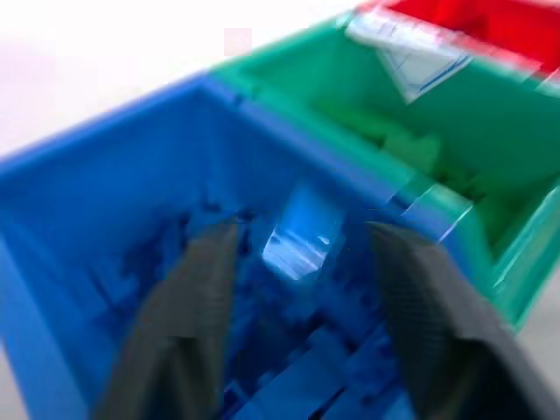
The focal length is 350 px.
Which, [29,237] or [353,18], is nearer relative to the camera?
[29,237]

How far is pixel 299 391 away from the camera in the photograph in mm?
143

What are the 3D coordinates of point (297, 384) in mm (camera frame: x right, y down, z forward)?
(7, 73, 145)

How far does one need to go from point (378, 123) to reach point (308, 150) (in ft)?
0.411

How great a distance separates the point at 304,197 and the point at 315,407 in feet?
0.284

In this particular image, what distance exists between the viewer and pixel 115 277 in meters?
0.170

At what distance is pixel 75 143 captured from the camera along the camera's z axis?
0.145 m

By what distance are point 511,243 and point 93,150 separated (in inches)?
7.34

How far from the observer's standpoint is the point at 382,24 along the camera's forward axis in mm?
229

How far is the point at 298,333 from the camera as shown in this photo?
159 millimetres

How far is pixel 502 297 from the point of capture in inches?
5.21

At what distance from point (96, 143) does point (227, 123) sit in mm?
61

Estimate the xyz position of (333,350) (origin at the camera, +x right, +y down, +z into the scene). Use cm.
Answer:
(2.4, 6.2, 15.2)

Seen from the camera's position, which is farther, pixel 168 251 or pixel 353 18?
pixel 353 18

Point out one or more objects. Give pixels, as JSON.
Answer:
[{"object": "small blue studded plastic brick", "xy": [297, 234]}]

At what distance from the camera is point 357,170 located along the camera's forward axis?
0.133 m

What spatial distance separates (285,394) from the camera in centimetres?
14.2

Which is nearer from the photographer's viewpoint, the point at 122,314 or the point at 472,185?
the point at 122,314
